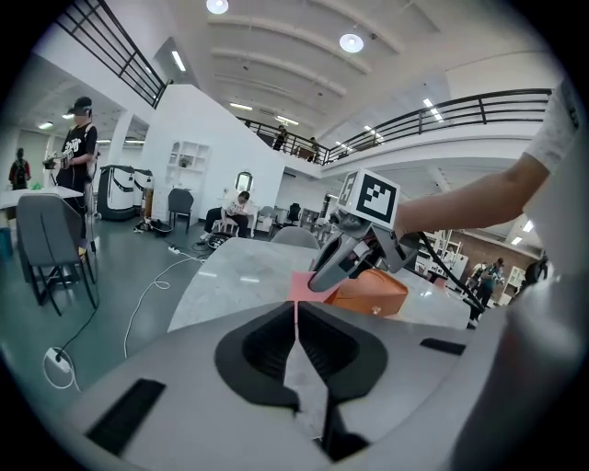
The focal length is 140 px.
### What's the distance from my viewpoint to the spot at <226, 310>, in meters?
0.215 m

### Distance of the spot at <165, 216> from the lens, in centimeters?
240.4 cm

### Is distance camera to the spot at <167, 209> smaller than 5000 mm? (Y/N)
Y

